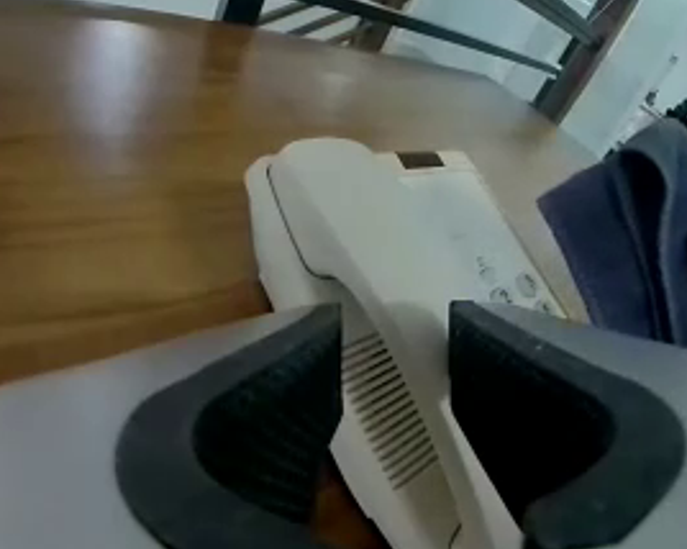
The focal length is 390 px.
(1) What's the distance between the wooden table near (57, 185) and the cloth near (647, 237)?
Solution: My estimate is 11.6 in.
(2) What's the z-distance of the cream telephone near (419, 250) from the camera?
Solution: Looks like 5.9 in.
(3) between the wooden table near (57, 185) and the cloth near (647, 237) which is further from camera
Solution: The wooden table is more distant.
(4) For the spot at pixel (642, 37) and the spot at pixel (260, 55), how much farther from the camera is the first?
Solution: Approximately 96.0 in.
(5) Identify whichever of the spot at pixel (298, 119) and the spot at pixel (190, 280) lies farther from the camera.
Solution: My answer is the spot at pixel (298, 119).
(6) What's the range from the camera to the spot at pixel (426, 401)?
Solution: 5.1 in.
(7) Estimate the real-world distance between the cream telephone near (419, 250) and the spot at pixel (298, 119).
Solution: About 10.0 in apart.
